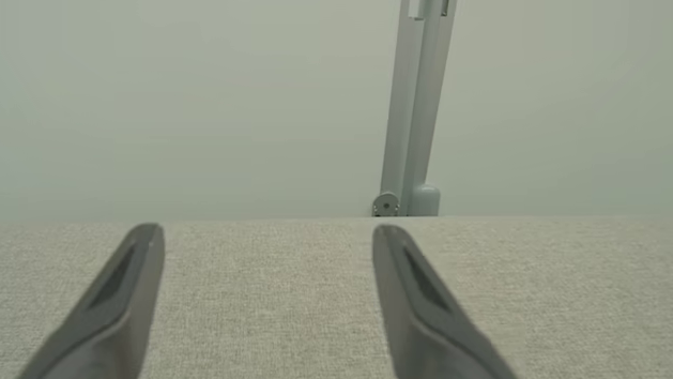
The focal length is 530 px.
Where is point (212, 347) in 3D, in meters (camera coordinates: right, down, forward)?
(-0.063, 0.081, 0.257)

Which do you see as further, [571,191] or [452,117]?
[571,191]

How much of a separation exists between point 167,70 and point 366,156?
280 millimetres

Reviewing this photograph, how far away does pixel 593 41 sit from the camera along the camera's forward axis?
70.4 cm

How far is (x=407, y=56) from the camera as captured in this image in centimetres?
66.6

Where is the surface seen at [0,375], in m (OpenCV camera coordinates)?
(-0.163, 0.091, 0.227)

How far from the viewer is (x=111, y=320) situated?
0.239 feet

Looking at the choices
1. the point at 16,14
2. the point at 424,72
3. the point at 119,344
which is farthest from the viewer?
the point at 424,72

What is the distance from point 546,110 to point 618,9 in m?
0.140

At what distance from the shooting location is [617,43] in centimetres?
71.1

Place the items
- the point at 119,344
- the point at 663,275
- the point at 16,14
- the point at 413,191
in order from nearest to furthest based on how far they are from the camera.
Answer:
the point at 119,344
the point at 663,275
the point at 16,14
the point at 413,191

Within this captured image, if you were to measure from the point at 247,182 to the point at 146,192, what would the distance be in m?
0.139

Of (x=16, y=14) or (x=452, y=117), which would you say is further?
(x=452, y=117)

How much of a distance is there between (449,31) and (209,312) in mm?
508

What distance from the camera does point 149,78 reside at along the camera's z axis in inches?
24.19

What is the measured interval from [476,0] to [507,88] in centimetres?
12.2

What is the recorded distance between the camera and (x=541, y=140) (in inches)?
29.83

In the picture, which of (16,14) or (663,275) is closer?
(663,275)

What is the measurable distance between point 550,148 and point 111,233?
23.91 inches

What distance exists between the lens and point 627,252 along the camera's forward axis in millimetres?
385

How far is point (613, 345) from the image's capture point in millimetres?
287

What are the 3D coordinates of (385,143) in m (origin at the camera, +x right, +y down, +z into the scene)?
(0.063, -0.060, 0.710)

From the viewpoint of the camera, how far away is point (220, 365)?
0.246m
